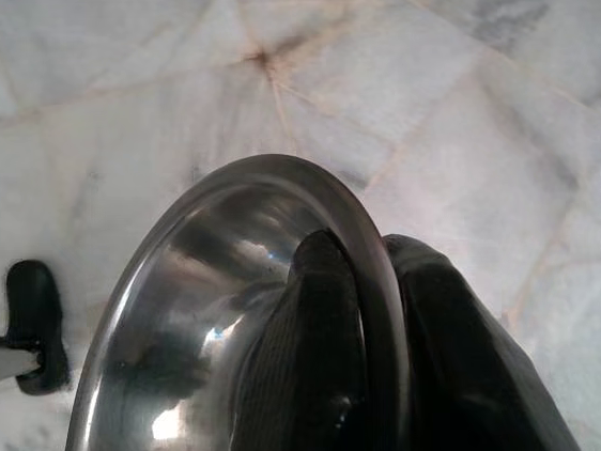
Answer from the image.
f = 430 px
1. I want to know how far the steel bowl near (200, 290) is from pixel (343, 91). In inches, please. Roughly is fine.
23 in
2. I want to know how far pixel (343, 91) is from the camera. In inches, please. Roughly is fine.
27 in
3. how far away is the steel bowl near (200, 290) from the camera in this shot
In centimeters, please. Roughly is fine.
16 cm
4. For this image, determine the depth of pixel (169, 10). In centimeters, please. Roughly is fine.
69 cm
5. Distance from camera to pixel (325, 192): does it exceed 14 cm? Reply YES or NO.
NO
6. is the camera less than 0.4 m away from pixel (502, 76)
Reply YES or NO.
NO
